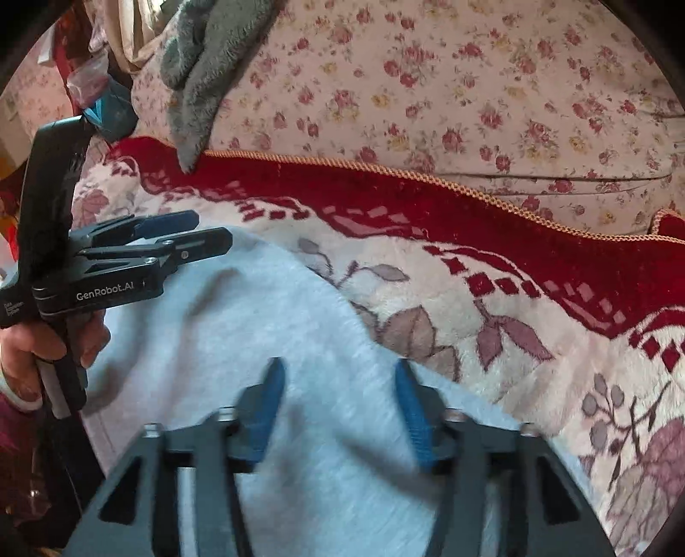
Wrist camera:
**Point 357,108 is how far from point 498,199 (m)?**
0.216 m

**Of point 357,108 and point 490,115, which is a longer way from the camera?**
Point 357,108

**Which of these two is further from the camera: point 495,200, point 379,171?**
Point 379,171

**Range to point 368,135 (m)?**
0.300 m

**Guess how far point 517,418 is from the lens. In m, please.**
0.137 m

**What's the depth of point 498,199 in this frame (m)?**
0.264 m

